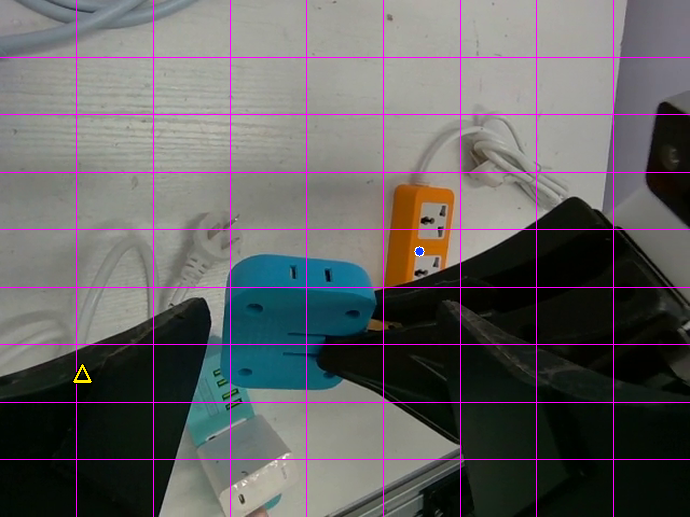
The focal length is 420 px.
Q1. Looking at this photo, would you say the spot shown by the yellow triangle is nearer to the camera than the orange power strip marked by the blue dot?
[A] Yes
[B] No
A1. [A] Yes

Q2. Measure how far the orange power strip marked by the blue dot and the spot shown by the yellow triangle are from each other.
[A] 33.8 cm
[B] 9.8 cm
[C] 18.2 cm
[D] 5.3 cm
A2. [A] 33.8 cm

